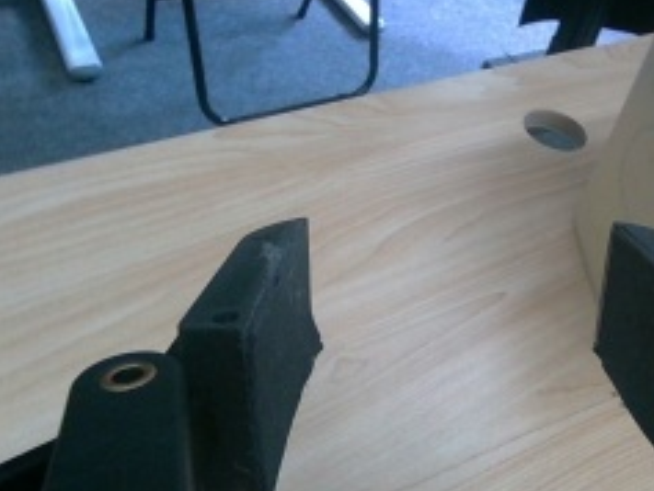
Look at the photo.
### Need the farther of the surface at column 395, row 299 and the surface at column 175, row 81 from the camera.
the surface at column 175, row 81

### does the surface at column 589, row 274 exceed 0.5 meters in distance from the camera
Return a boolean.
false

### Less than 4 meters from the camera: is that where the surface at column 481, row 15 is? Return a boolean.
true

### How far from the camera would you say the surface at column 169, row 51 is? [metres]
1.526 meters

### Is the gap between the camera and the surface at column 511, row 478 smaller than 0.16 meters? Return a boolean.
false

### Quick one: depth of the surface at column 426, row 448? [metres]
0.265 meters

